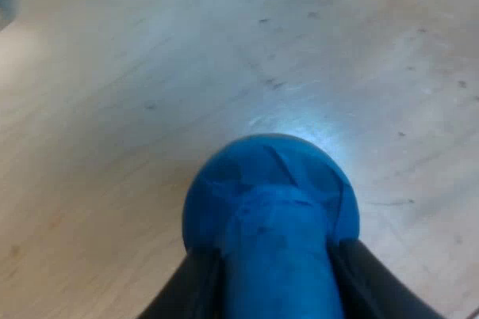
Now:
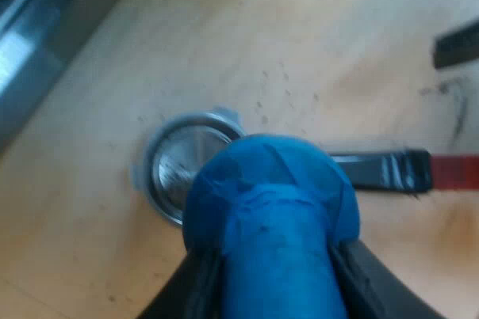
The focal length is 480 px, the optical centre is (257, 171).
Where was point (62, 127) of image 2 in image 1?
out of view
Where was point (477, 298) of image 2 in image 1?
out of view
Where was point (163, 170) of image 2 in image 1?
out of view
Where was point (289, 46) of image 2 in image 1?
out of view
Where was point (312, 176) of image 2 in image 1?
moved
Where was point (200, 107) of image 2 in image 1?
out of view
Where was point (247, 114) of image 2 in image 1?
out of view
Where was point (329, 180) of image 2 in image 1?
moved
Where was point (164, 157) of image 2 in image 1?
out of view
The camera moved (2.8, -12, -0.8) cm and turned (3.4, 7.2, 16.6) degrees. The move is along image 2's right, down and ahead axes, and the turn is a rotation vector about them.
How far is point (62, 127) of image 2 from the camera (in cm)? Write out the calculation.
In image 1: out of view, so can't triangulate
Depth ≈ 25.8 cm
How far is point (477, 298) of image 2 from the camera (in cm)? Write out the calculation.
In image 1: out of view, so can't triangulate
Depth ≈ 29.5 cm
